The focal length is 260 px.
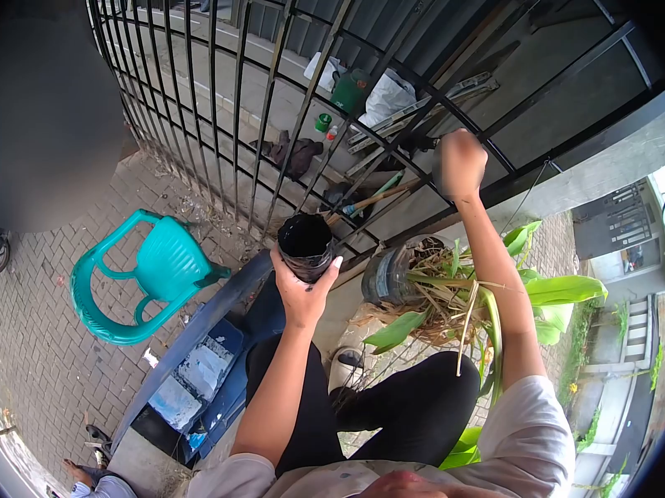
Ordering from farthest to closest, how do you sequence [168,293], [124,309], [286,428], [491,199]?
[124,309] → [168,293] → [491,199] → [286,428]

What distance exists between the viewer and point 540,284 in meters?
0.369

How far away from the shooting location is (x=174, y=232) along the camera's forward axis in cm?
122.0

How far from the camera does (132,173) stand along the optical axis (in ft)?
4.783

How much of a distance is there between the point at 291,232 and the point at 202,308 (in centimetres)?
139.0

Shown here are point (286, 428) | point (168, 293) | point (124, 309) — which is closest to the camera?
point (286, 428)

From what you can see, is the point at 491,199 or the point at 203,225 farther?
the point at 203,225

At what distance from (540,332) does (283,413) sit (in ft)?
1.983

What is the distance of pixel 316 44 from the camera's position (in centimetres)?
160.8

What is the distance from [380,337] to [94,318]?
110.8cm

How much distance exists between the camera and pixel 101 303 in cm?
123.3

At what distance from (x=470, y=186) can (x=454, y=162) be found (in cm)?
4.8

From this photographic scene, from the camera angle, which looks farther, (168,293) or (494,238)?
(168,293)

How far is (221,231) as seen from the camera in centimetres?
166.8

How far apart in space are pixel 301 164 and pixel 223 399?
1.582 meters

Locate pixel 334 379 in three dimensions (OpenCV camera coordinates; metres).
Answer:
(0.010, 0.410, 0.728)

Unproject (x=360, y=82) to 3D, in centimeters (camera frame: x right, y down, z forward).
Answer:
(22.1, -120.4, 156.2)

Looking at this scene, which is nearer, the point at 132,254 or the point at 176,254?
the point at 176,254

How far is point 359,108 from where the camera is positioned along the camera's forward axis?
1.675 meters

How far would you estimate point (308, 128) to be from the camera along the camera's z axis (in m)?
1.714

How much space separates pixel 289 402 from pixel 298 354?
3.44 inches

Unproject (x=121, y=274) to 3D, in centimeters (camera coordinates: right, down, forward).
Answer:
(-113.7, 13.8, 103.2)

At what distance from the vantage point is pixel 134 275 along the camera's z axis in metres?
1.098
